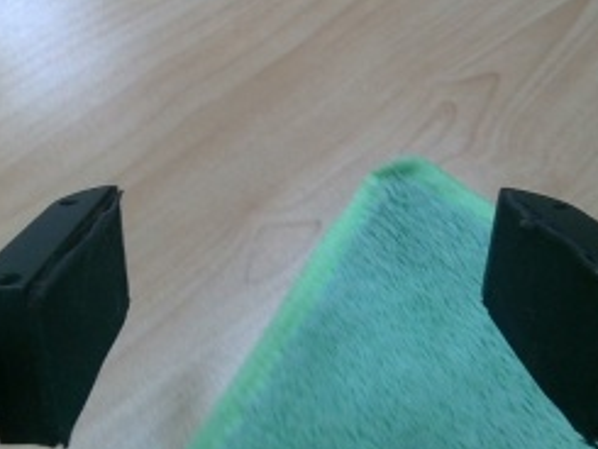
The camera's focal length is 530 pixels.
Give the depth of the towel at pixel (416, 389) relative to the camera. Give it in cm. Looks like 15.0 cm.
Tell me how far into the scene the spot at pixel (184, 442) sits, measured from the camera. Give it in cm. Somewhere near 14.0 cm.
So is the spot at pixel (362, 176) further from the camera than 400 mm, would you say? No.
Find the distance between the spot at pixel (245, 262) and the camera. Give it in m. Roughly 0.167 m from the viewpoint.
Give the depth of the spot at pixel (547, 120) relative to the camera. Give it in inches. Somewhere near 7.9 in.
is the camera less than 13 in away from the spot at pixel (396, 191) Yes.
